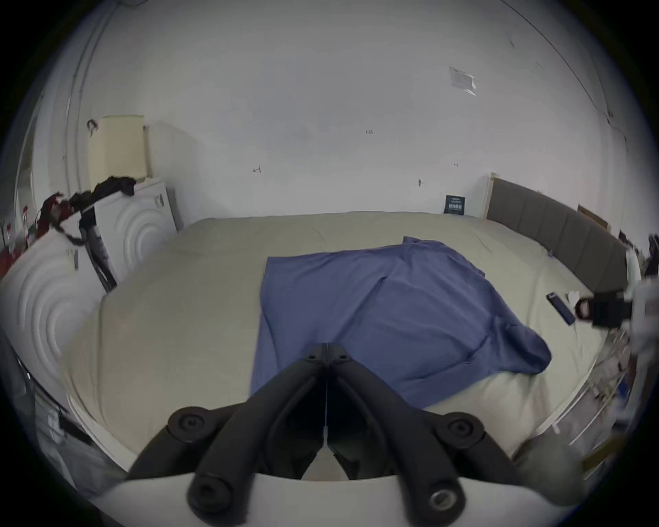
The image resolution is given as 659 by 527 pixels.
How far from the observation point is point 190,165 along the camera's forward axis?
91.7cm

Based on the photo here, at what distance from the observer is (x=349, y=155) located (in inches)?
38.65

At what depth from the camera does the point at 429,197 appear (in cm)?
112.3

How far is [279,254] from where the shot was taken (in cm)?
62.4

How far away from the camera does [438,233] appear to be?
0.79 metres

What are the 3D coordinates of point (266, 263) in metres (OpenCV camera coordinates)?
(-0.188, -0.003, 0.561)

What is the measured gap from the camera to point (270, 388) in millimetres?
66

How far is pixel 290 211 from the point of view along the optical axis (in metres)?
1.13

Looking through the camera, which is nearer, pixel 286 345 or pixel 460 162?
pixel 286 345

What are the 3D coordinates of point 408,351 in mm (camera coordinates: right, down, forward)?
(142, 157, 310)

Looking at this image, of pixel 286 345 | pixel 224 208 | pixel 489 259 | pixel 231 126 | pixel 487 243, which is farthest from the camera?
pixel 224 208

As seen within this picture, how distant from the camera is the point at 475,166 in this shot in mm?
1001

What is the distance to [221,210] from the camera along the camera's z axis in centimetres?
109.1

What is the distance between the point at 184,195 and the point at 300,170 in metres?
0.81

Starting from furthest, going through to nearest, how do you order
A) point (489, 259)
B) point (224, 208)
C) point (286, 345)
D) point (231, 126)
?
point (224, 208) → point (231, 126) → point (489, 259) → point (286, 345)

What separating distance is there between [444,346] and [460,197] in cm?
123.9

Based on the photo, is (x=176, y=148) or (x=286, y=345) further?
(x=176, y=148)

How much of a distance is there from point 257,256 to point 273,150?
2.302ft

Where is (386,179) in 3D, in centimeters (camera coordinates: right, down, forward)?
(33.4, -50.5, 105.8)

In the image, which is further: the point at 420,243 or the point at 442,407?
the point at 420,243

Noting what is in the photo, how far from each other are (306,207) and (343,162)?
34.2cm

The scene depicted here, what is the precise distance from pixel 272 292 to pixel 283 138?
0.90 meters

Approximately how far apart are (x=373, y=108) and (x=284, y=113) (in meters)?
0.49
